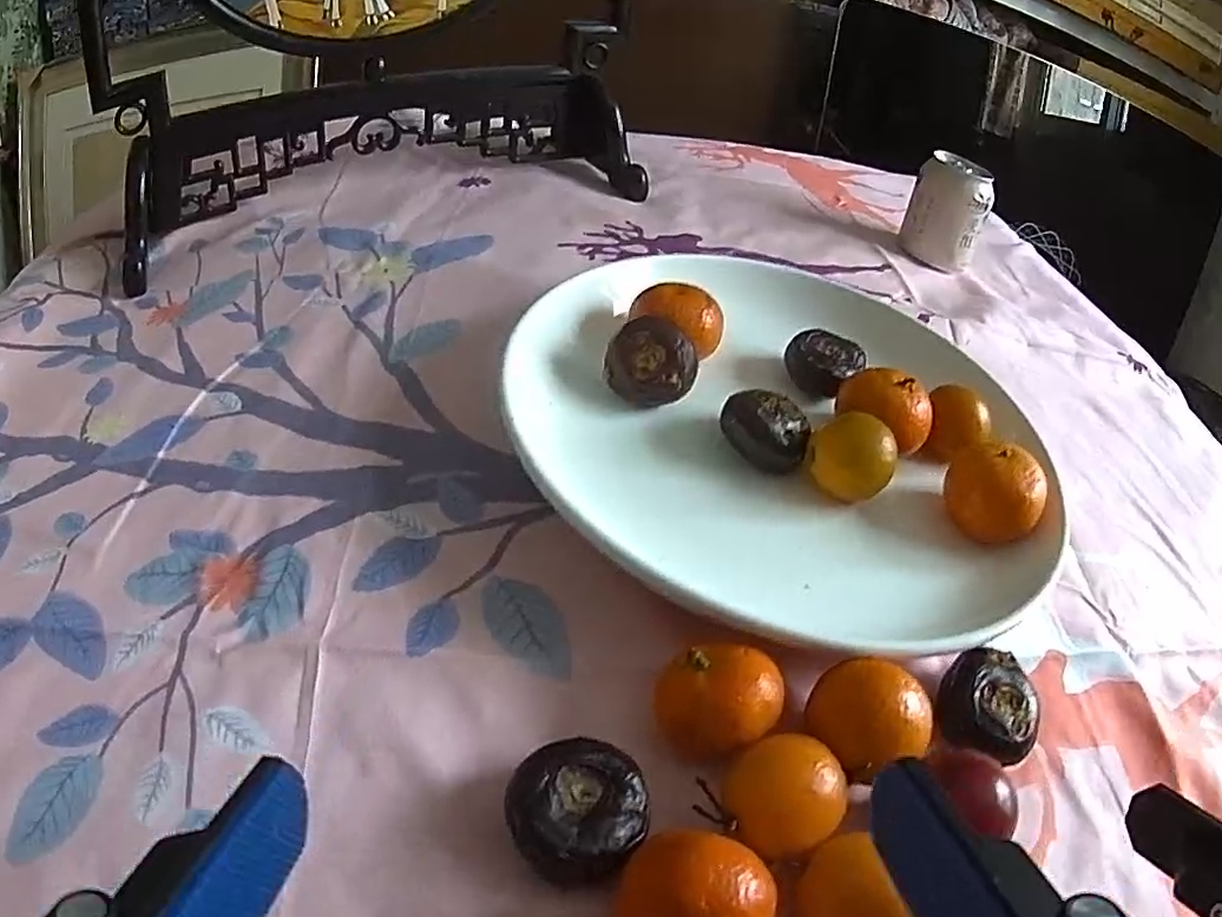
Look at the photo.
### Does `assert z(the orange @ (692, 892)) >= z(the dark brown wrinkled fruit @ (646, 360))` pass, with z the distance along the camera's optical axis?
no

### With +z pointing forward from the camera, does the orange @ (692, 892) have the greater z coordinate compared with the dark brown wrinkled fruit @ (646, 360)?
no

